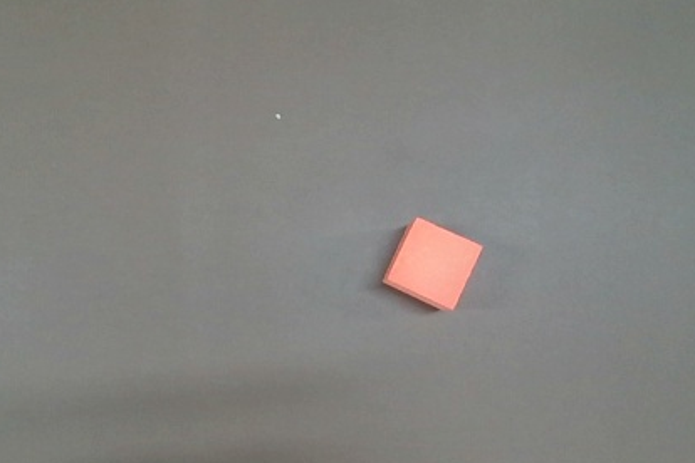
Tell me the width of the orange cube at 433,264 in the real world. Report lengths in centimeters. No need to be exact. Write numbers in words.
seven centimetres
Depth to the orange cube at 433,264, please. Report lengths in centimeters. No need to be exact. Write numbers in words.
fifty-five centimetres
